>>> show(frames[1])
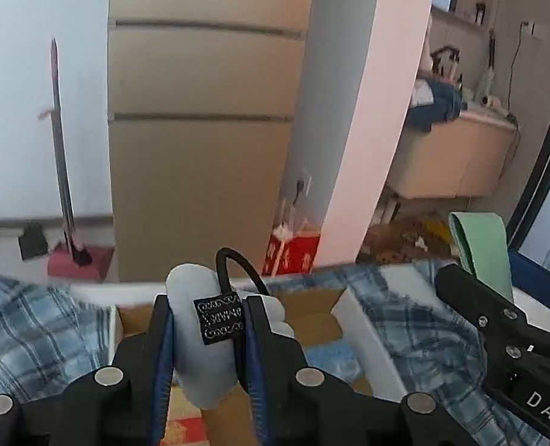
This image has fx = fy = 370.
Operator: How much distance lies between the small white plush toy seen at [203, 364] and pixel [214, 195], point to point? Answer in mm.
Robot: About 996 millimeters.
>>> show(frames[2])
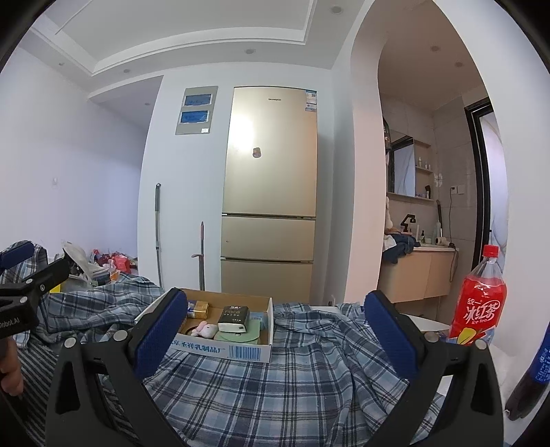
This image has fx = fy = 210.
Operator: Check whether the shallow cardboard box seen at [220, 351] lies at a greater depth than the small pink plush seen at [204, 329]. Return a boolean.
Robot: False
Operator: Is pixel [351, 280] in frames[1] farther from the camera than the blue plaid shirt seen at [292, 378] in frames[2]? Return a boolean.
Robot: True
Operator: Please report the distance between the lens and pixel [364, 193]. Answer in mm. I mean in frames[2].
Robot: About 1217 millimeters.
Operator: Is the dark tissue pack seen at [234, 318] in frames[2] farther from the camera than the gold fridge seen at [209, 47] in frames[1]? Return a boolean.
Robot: False
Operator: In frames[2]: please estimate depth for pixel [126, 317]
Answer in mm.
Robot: About 307 millimeters.
